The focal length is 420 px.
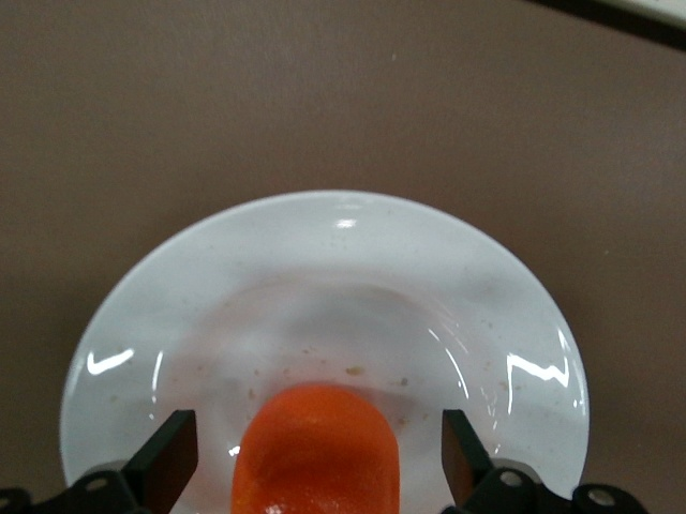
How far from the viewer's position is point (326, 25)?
170 millimetres

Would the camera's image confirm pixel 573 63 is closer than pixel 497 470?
No

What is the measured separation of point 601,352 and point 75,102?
0.269m

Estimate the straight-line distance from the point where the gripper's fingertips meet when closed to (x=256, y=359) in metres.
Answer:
0.047

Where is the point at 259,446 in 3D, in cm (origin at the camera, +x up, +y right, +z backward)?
(-7.1, -3.3, -15.9)

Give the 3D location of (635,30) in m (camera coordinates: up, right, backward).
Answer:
(0.098, 0.122, -0.174)

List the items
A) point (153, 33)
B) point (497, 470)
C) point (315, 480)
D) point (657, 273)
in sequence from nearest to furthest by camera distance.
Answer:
point (497, 470) → point (315, 480) → point (153, 33) → point (657, 273)

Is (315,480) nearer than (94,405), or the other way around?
(315,480)

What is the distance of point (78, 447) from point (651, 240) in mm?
274

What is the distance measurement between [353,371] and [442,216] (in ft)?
0.293

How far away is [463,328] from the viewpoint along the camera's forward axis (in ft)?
0.601

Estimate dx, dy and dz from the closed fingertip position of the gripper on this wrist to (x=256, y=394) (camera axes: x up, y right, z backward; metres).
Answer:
(-0.002, -0.033, -0.036)

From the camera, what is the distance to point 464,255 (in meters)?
0.161

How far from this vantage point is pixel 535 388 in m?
0.180

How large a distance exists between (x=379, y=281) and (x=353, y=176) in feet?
0.157

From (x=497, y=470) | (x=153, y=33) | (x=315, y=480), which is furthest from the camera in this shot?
(x=153, y=33)

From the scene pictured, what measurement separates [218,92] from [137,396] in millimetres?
136

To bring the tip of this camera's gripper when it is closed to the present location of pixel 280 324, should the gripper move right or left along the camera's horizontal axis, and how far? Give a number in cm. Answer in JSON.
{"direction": "left", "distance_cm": 2.0}

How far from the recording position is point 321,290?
0.187 m

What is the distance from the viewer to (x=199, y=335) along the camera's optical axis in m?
0.182

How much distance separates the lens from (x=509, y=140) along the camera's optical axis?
0.598 ft

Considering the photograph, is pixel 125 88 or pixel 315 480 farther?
pixel 125 88

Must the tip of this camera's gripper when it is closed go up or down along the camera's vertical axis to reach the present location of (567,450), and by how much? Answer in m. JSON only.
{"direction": "down", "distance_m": 0.021}

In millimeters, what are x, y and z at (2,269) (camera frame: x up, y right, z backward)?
(-4, -155, -186)

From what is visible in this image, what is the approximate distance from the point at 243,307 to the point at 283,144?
0.242ft

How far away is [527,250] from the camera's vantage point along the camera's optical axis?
0.194 meters

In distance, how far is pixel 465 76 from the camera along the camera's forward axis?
17.6cm
